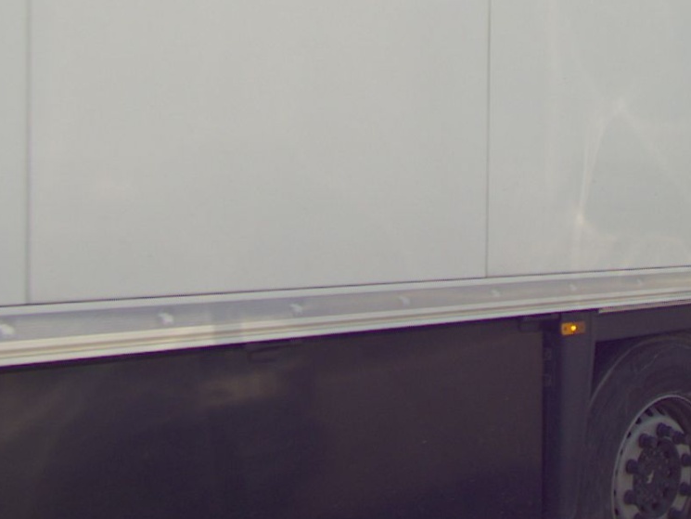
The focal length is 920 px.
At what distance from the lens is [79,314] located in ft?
6.28

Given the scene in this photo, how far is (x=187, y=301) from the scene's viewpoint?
199 centimetres

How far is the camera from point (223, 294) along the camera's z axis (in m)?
2.04

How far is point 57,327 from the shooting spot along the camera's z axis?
1.89m

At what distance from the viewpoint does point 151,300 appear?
2.00 metres

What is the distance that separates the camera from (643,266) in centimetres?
298

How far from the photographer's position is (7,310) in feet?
6.09

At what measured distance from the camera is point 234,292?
2.05 meters

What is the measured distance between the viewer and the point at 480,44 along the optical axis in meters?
2.54
